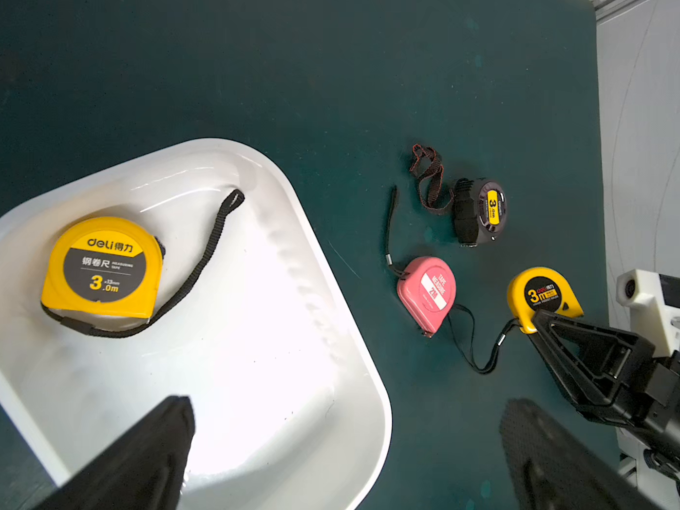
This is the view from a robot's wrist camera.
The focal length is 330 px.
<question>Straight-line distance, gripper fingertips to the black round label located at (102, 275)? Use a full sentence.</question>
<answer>Measured from the fingertips, the black round label located at (102, 275) is 174 millimetres away.</answer>
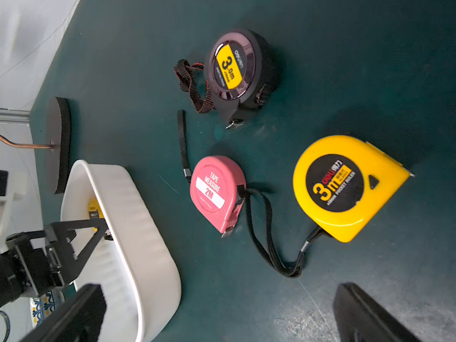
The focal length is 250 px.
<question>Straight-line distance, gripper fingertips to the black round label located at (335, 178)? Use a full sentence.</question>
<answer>Measured from the fingertips, the black round label located at (335, 178) is 104 millimetres away.</answer>
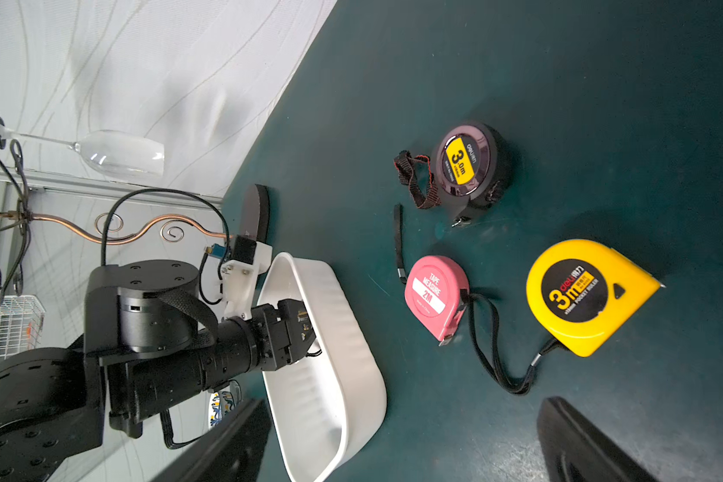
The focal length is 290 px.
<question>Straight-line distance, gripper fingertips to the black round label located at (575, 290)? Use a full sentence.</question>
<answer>Measured from the fingertips, the black round label located at (575, 290) is 129 millimetres away.</answer>
